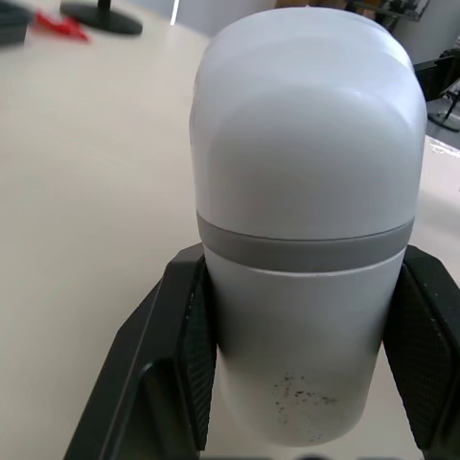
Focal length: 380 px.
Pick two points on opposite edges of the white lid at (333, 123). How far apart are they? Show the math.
Actual size: about 4.0 cm
Edges: (191, 123), (425, 123)
Apparent size = 425 - 191 = 234 px
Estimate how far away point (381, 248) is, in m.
0.064
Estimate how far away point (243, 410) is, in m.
0.086
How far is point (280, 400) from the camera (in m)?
0.081
